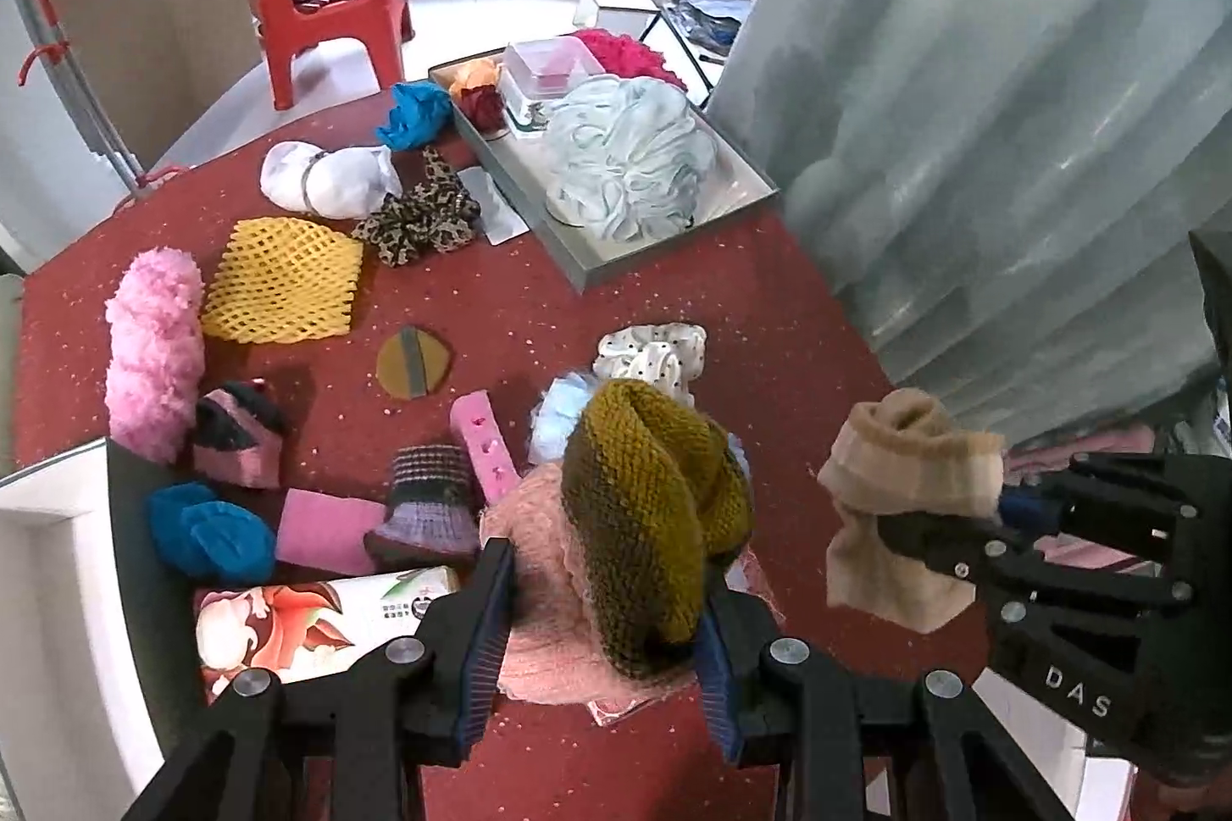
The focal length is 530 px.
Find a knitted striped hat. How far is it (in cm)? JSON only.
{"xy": [652, 486], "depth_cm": 9.1}
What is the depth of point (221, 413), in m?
0.249
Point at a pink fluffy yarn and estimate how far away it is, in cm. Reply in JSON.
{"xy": [618, 54], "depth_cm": 38.1}
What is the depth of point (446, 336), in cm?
33.6
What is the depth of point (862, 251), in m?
0.397
